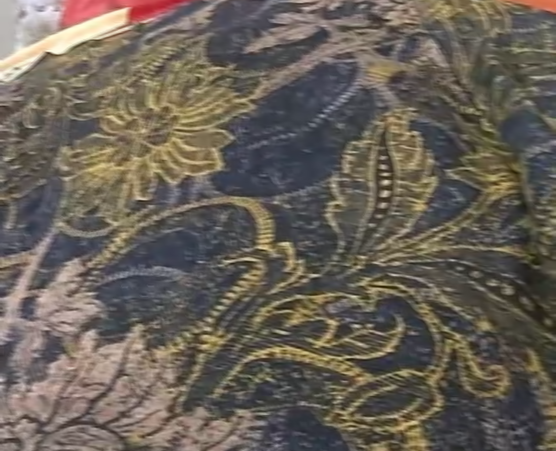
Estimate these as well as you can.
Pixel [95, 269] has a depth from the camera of 0.18 metres.
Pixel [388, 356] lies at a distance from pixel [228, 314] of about 0.05 metres.
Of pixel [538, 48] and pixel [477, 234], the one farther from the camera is pixel [538, 48].
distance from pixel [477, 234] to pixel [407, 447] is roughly 0.07 metres
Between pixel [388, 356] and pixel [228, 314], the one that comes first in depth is pixel [388, 356].
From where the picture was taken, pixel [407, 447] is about 0.10 metres away.
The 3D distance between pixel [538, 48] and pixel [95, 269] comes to 0.20 metres.
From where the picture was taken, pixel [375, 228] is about 0.15 metres away.
